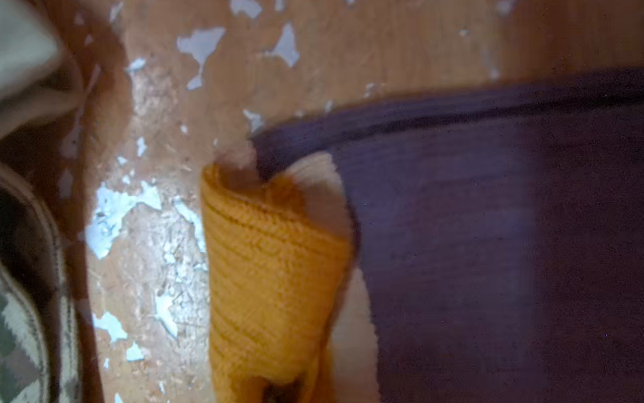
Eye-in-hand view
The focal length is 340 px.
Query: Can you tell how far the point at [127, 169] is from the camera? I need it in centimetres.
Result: 9 cm
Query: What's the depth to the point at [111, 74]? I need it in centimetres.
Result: 9 cm
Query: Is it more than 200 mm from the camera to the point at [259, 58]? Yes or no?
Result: no
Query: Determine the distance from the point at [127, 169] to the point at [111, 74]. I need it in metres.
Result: 0.03 m
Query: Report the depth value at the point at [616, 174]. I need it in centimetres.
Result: 9 cm
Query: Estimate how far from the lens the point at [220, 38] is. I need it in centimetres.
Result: 9 cm
